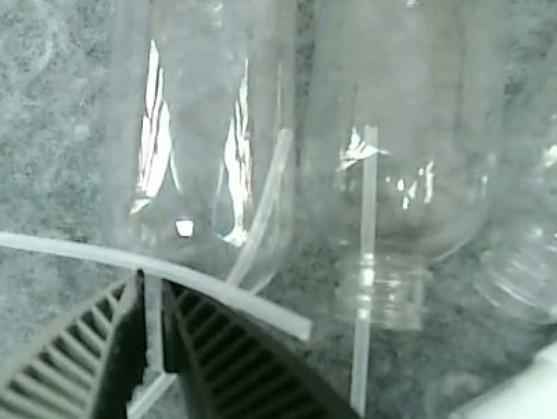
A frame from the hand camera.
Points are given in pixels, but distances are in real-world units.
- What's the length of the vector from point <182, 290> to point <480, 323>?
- 7.4 cm
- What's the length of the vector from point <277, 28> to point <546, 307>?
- 9.6 cm
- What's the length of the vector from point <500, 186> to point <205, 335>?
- 9.0 cm
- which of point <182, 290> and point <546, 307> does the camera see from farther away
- point <546, 307>
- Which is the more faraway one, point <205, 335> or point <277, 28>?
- point <277, 28>
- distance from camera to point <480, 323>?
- 15.7 cm
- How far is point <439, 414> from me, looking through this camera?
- 14.9 cm
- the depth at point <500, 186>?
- 16.4 cm
